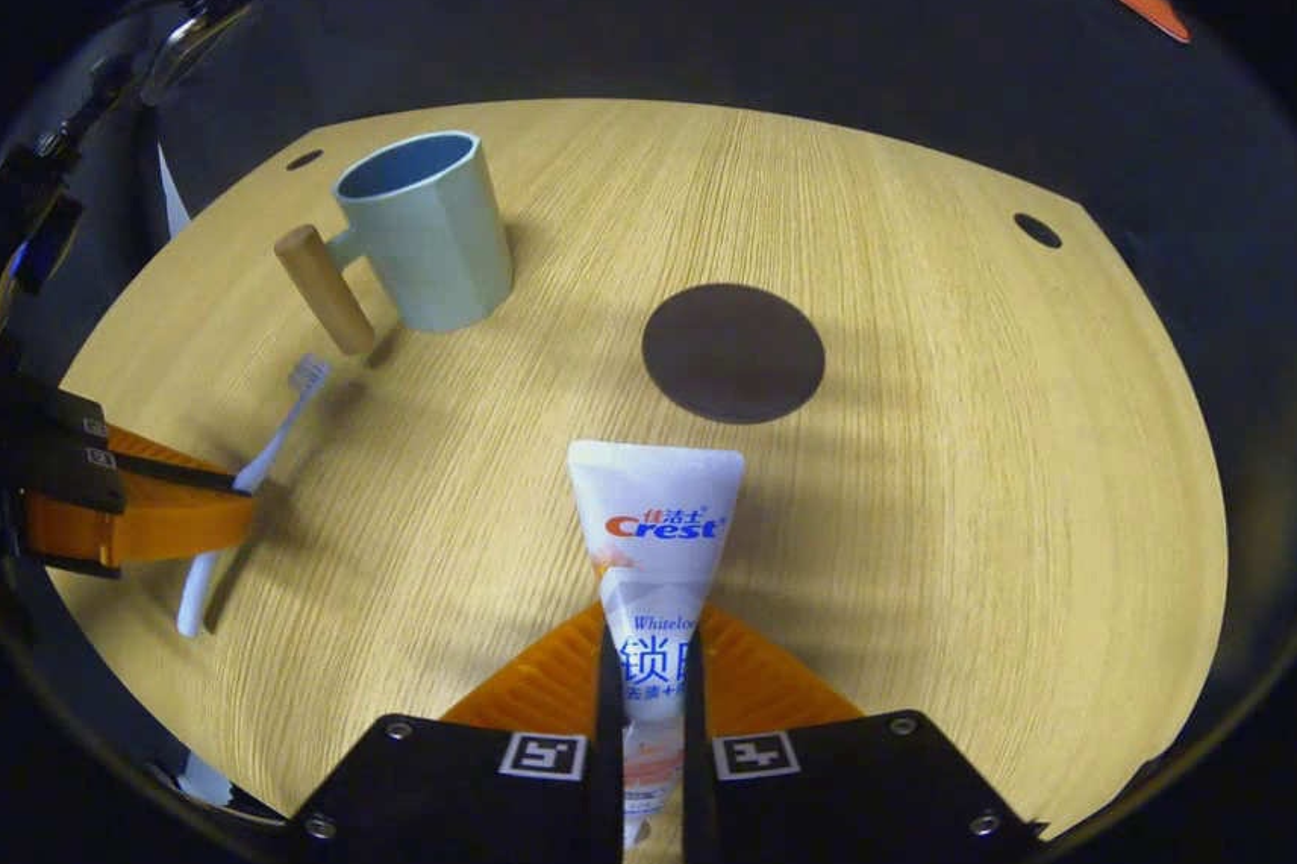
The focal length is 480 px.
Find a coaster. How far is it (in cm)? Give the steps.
Position in the image: (732, 353)
Endpoints: (643, 353), (825, 353)
Span in the image = 825 - 643 = 182 px
Actual span: about 8.5 cm
Depth = focal length * actual span / span in the image = 480 * 8.5 / 182 = 22.4 cm
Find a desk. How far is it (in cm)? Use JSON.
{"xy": [958, 481], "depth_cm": 17.8}
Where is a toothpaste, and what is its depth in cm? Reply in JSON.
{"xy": [655, 557], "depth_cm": 11.7}
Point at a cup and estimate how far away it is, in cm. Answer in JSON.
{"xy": [425, 231], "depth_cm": 18.0}
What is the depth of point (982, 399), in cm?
20.2
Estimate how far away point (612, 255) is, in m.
0.260
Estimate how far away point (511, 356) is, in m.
0.221
